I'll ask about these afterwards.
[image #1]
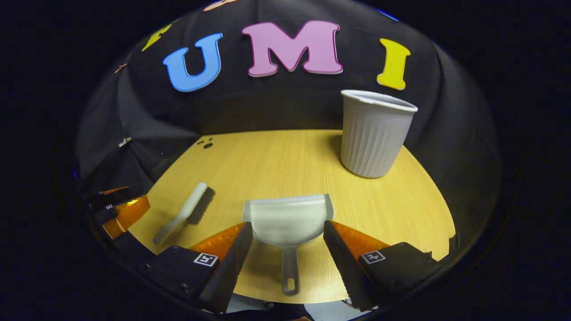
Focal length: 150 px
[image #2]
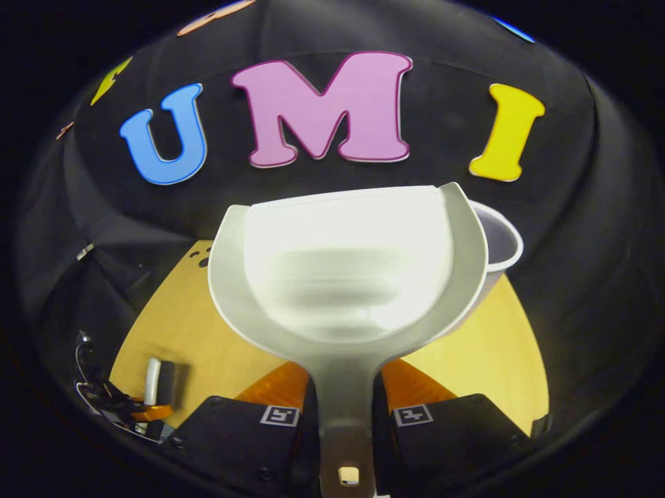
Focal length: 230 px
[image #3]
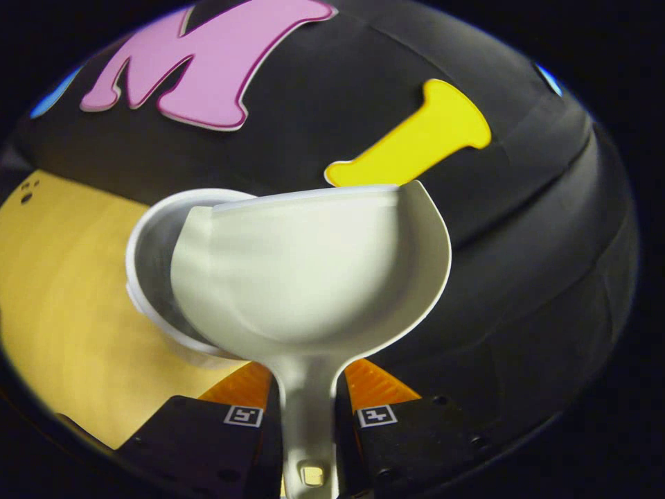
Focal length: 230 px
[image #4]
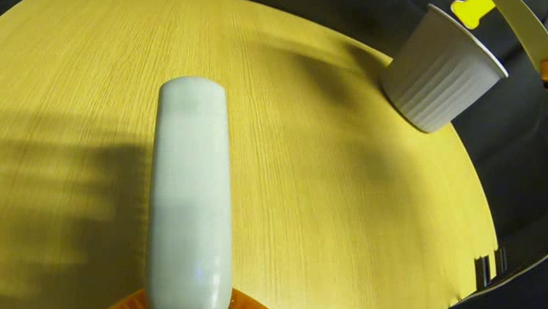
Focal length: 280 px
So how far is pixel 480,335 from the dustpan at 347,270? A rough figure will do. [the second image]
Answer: 10 in
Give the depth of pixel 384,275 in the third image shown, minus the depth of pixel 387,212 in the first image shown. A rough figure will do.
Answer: -3 in
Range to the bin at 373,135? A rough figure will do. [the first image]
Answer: 11 in
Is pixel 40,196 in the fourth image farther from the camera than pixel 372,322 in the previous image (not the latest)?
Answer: yes
